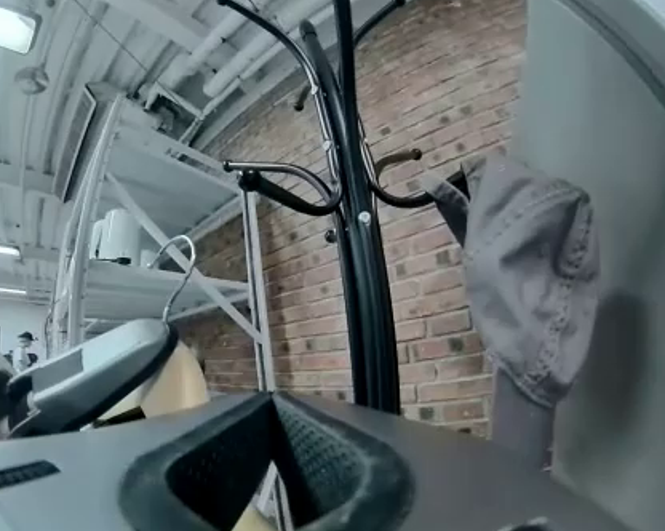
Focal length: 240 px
measured depth of the spot at pixel (x=410, y=336):
682 mm
the spot at pixel (x=410, y=336)–the spot at pixel (x=154, y=221) distance:
1210 mm
camera depth of the spot at pixel (x=213, y=66):
1031 mm
depth of the spot at pixel (x=317, y=384):
775 mm
